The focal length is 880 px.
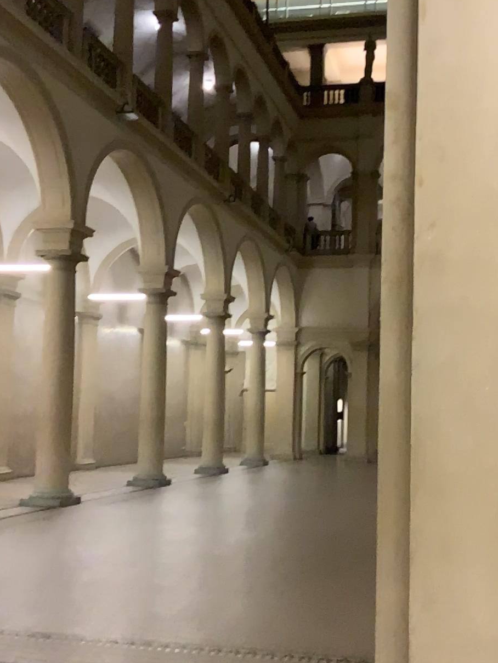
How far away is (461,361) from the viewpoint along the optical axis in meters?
4.08

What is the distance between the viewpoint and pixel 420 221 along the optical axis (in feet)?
13.8

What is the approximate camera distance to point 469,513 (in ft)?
13.1

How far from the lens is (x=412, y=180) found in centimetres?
427

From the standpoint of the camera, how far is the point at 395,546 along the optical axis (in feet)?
13.5

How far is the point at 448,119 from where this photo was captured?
423 cm

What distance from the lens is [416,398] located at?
414 centimetres

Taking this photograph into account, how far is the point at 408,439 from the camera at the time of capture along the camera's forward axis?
4.13 meters
